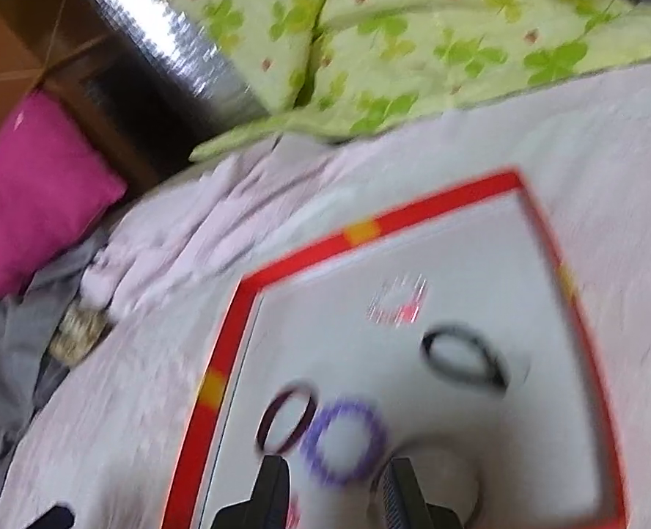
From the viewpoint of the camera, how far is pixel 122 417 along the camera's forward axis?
426mm

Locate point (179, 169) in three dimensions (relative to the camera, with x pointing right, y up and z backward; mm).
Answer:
(-355, 244, -1054)

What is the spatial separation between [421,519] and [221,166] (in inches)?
22.65

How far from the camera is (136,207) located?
0.80 meters

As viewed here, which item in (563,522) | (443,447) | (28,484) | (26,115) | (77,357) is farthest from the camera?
(26,115)

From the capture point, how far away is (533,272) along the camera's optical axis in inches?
10.55

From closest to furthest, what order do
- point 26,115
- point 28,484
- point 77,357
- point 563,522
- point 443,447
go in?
point 563,522 → point 443,447 → point 28,484 → point 77,357 → point 26,115

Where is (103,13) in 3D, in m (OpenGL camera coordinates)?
(-0.532, 0.647, -0.891)

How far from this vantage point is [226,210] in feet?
1.89

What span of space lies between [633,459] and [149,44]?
116.0 centimetres

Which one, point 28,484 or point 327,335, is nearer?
point 327,335

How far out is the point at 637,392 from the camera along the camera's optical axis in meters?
0.18

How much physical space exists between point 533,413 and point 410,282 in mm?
143

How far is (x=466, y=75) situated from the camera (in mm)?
601

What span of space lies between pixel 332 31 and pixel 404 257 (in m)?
0.60

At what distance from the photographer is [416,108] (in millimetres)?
591

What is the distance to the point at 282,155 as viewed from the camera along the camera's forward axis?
624mm

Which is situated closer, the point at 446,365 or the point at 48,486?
the point at 446,365

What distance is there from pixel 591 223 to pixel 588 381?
0.435ft

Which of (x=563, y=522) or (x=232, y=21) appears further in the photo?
(x=232, y=21)

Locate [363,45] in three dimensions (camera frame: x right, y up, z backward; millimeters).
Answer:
(63, 387, -723)

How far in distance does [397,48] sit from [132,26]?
2.169 feet

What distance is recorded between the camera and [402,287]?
1.064ft
